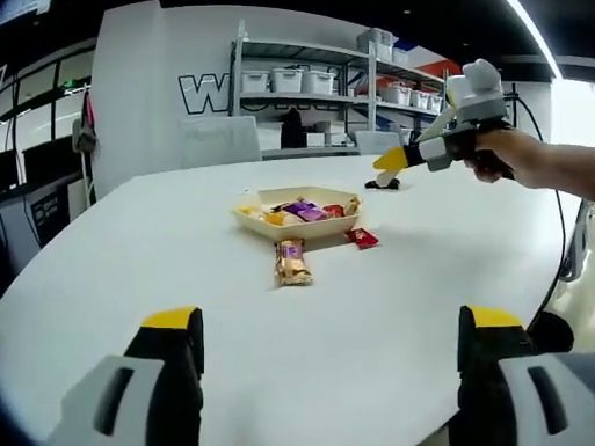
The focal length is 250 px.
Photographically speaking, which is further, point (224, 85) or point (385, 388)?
point (224, 85)

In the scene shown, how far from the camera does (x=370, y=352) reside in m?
0.16

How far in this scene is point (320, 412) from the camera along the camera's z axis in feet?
0.37

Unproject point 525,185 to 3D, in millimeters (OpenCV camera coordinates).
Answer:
(276, -39, 198)

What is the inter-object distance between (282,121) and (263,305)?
2773 mm

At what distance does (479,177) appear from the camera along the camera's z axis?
0.24 meters

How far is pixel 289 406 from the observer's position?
120mm

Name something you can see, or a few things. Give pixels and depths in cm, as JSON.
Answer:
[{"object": "white table", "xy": [129, 272], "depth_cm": 25.5}, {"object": "red packet", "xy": [361, 236], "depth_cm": 32.3}, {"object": "gold-wrapped bar", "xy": [292, 262], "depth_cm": 25.7}, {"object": "beige tray", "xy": [258, 227], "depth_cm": 34.3}]

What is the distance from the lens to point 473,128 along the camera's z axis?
0.664ft

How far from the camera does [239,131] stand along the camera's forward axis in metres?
1.27

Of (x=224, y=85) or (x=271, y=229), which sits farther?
(x=224, y=85)

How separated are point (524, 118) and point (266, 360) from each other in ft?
19.81

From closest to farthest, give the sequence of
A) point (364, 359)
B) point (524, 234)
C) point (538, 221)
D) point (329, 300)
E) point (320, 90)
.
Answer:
1. point (364, 359)
2. point (329, 300)
3. point (524, 234)
4. point (538, 221)
5. point (320, 90)

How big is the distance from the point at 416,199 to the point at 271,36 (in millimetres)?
2926

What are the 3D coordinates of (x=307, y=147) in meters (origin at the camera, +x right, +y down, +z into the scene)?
(0.100, -0.786, 2.479)

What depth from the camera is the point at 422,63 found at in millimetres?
3152

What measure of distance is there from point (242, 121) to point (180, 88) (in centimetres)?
159.3

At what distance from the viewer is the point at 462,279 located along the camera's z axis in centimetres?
21.8
